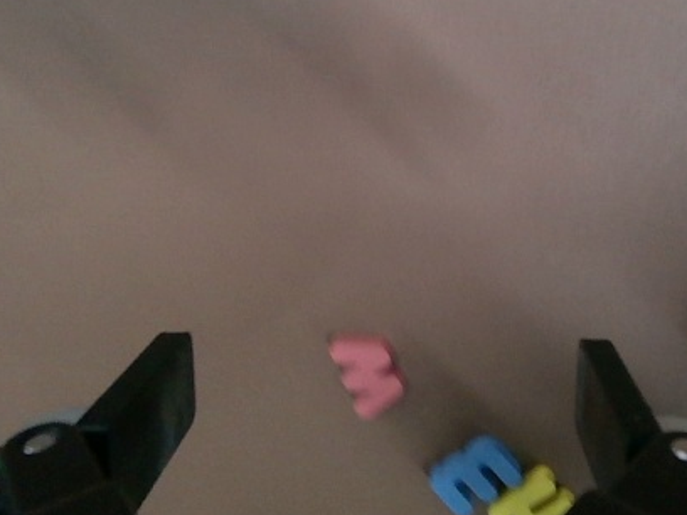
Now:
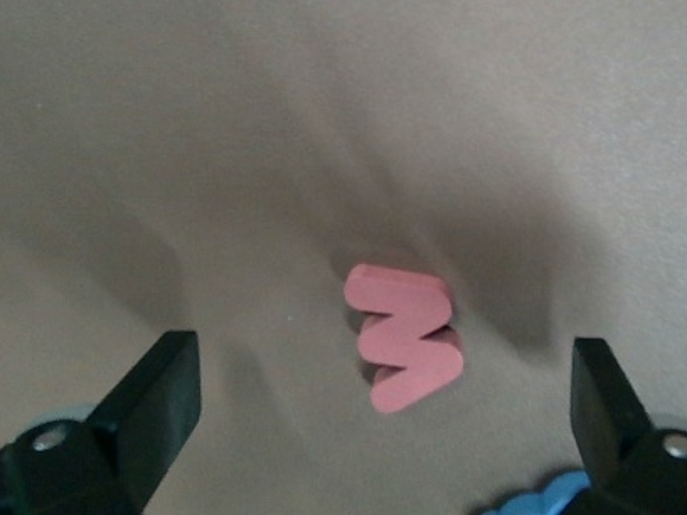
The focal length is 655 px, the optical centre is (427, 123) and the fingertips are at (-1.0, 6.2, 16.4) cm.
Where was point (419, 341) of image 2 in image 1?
[374, 378]
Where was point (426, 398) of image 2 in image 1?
[384, 407]
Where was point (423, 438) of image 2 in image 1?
[386, 429]
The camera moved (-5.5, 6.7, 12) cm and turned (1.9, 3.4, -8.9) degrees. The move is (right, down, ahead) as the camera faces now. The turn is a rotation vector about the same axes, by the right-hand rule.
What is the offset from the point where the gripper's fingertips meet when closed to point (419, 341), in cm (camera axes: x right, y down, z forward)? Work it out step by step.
In image 1: (374, 378)
Lens distortion: small
With the camera's turn undone = (374, 378) rotated by (-1.9, -3.4, 8.9) degrees = (292, 391)
Disparity in x = 292 − 419 = -127 px
Pixels from centre = 292 − 427 = -135 px
Depth = (focal length × move right − pixels from centre × move ahead) / disparity = (655 × (-5.5) − (-135) × 12) / (-127) = (-3602.5 − (-1620)) / (-127) = -1982.5 / (-127) = 15.6 cm
Right of the camera = (x − centre x) × depth / focal length = (419 − 427) × 15.6 / 655 = -0.2 cm
Down from the camera = (y − centre y) × depth / focal length = (341 − 123) × 15.6 / 655 = 5.2 cm
From the fingertips = (right, down, depth) − fingertips = (-0.2, 5.2, 15.6) − (-1.0, 6.2, 16.4) = (0.8, -1.0, -0.8) cm
Between the fingers? maybe
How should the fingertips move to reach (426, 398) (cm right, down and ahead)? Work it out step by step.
In image 1: (384, 407)
Lens distortion: small
With the camera's turn undone = (384, 407) rotated by (-1.9, -3.4, 8.9) degrees = (298, 422)
Disparity in x = 298 − 426 = -128 px
Pixels from centre = 298 − 427 = -129 px
Depth = (focal length × move right − pixels from centre × move ahead) / disparity = (655 × (-5.5) − (-129) × 12) / (-128) = (-3602.5 − (-1548)) / (-128) = -2054.5 / (-128) = 16.1 cm
Right of the camera = (x − centre x) × depth / focal length = (426 − 427) × 16.1 / 655 = 0.0 cm
Down from the camera = (y − centre y) × depth / focal length = (398 − 123) × 16.1 / 655 = 6.8 cm
From the fingertips = (right, down, depth) − fingertips = (0.0, 6.8, 16.1) − (-1.0, 6.2, 16.4) = (1.0, 0.6, -0.3) cm
Between the fingers? yes
